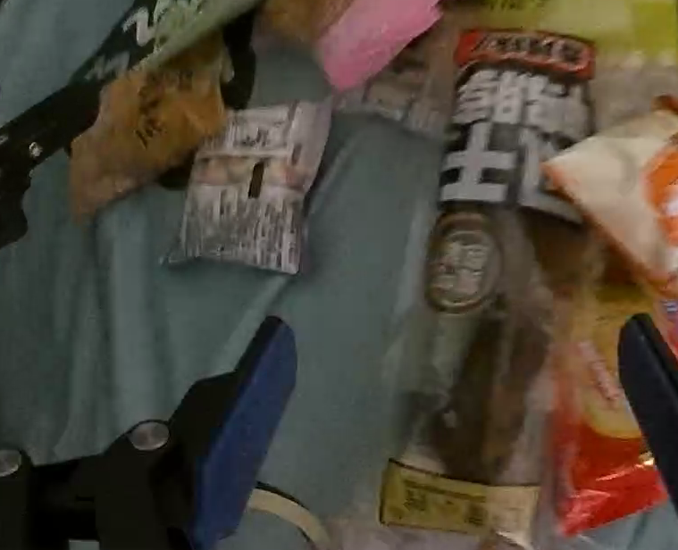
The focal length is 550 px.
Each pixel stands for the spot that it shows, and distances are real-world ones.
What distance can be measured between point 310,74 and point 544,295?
0.457 feet

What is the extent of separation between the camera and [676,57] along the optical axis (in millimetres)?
141

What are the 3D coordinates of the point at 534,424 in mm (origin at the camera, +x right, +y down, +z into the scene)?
(49, 40, 133)

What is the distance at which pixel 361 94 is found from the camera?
0.201 m

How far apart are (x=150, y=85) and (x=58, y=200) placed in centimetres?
9.5

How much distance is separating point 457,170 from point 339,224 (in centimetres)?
7.2

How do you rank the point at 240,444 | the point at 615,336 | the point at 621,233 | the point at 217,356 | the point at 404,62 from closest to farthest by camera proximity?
the point at 240,444, the point at 621,233, the point at 615,336, the point at 404,62, the point at 217,356

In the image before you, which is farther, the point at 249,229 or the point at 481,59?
the point at 249,229

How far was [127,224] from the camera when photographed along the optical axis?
245 mm

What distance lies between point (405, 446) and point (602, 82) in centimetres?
12.5

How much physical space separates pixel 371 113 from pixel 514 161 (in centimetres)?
8.5

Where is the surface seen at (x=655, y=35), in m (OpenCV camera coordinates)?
(0.100, -0.076, 0.143)

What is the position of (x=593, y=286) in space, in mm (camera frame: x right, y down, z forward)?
(65, 4, 132)

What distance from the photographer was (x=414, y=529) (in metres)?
0.143

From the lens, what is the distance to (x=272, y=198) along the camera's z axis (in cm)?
20.0

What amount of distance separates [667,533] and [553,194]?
0.116 m

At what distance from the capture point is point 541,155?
0.130 m

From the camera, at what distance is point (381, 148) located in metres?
0.200

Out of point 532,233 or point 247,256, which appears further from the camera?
point 247,256

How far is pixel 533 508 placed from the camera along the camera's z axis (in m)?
0.128

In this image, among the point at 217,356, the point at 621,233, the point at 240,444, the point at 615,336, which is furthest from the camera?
the point at 217,356

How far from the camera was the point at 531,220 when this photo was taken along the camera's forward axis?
0.128 metres
